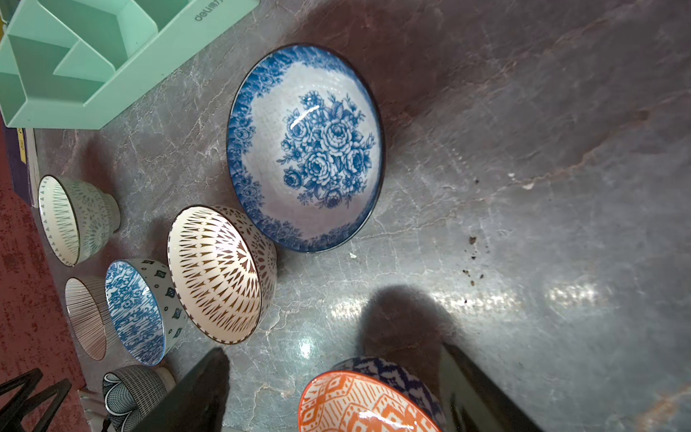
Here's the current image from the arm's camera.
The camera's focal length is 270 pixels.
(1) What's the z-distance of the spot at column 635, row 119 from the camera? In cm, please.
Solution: The camera is 14.5 cm from the spot at column 635, row 119.
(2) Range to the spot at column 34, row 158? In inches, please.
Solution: Its depth is about 18.8 in.
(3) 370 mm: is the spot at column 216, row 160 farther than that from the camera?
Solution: Nope
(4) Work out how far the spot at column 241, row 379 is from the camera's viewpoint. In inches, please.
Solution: It's 12.9 in away.
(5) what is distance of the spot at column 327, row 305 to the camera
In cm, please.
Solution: The spot at column 327, row 305 sits about 25.1 cm away.
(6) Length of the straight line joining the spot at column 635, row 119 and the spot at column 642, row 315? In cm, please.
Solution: approx 9.8 cm
